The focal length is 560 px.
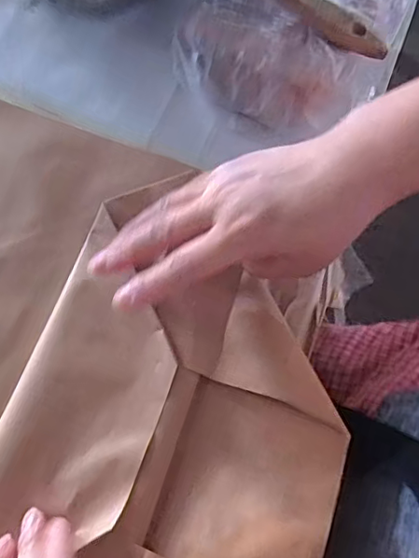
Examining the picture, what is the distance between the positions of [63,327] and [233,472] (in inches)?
4.89

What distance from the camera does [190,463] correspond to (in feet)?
1.023

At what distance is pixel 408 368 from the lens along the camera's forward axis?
0.419m

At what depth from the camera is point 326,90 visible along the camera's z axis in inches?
14.78

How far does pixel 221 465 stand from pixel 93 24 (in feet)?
1.102

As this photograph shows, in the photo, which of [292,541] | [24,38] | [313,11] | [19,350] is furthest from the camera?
[24,38]

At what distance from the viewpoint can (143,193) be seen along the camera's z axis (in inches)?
14.34

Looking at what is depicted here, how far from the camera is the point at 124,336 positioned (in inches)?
12.91

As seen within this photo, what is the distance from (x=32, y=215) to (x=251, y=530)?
0.226 meters

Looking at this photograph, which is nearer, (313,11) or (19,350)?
(19,350)

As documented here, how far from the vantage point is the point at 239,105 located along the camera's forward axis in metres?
0.402

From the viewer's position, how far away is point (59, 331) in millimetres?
326

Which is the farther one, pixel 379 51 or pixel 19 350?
pixel 379 51

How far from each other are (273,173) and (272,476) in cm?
16.1

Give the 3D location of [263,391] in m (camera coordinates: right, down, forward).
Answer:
(0.029, 0.061, 0.322)

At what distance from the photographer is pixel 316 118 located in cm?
38.9

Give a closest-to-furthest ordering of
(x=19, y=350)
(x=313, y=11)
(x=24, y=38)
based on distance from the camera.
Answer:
(x=19, y=350) → (x=313, y=11) → (x=24, y=38)

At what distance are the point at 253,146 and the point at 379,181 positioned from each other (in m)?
0.139

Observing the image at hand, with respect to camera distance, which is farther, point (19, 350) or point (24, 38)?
point (24, 38)

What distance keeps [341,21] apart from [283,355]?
22.3cm

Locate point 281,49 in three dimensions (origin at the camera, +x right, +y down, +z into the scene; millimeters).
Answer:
(48, -155, 371)

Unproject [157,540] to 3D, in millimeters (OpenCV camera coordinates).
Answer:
(-28, 132, 294)

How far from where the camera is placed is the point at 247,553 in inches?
11.56
